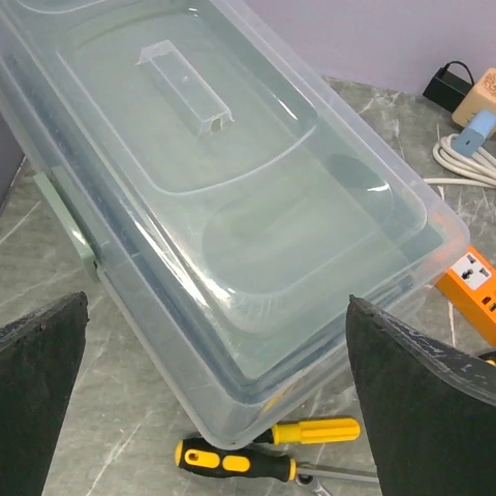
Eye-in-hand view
Question: Suppose the picture is drawn on a screen starting at its bottom row. Which shows up first, the orange power strip located at (476, 288) or the screwdriver located at (206, 460)?
Answer: the screwdriver

Question: If I'm facing the camera, should I look to my left or right of the orange power strip located at (476, 288) to find the screwdriver located at (206, 460)?
Answer: right

Question: To bring the orange power strip located at (476, 288) toward the screwdriver located at (206, 460), should the gripper drag it leftward in the image?
Answer: yes

Question: If someone viewed this photo upside down, would the screwdriver located at (206, 460) look higher than the orange power strip located at (476, 288) to them?
Answer: yes

